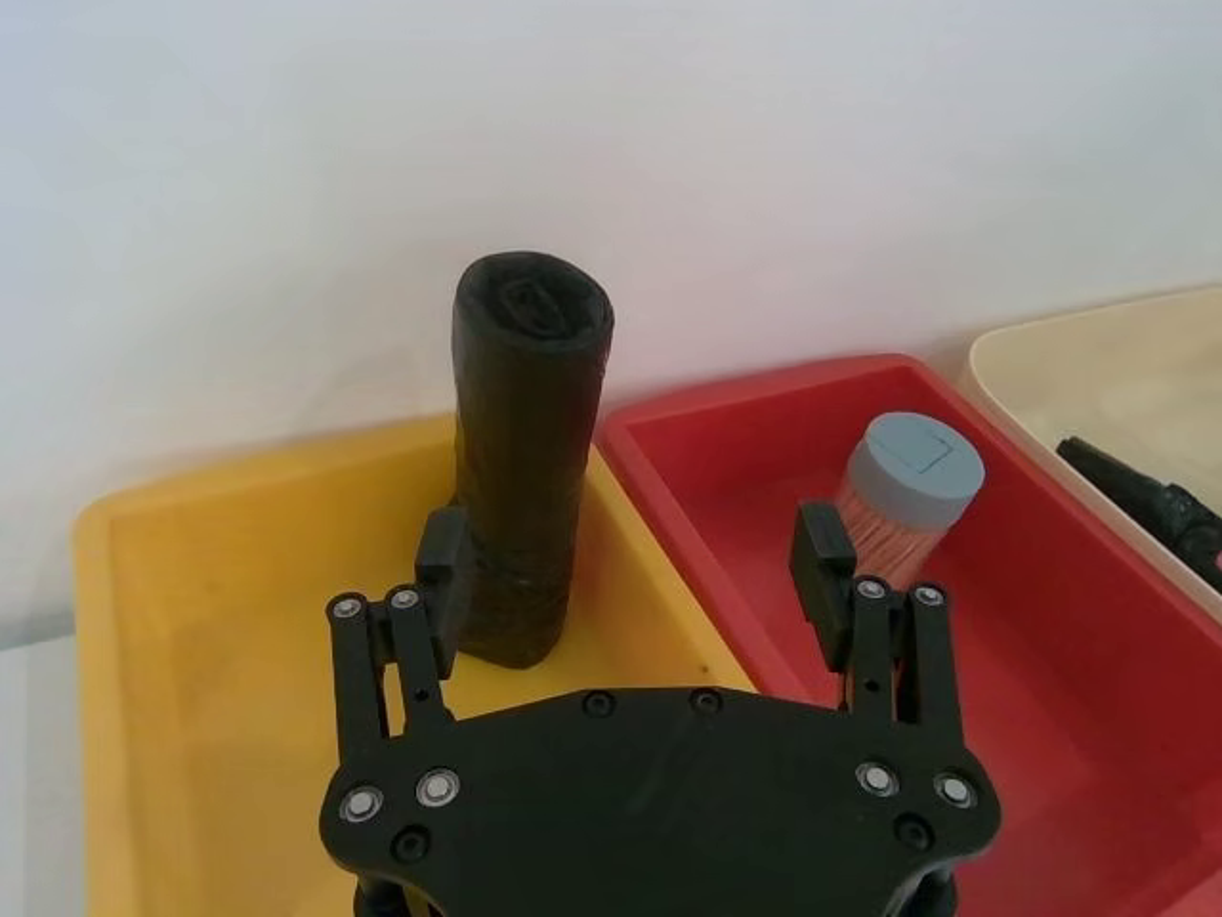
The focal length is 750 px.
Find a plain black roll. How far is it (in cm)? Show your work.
Position in the image: (526, 480)
Endpoints: (458, 453), (584, 471)
Apparent size = √((584 − 458)² + (471 − 453)²) = 127 px
Real size ≈ 4.0 cm
Depth = focal length × real size / apparent size = 750 × 4.0 / 127 = 23.6 cm
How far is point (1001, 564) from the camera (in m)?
0.352
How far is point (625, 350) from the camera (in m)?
0.322
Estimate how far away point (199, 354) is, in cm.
24.9
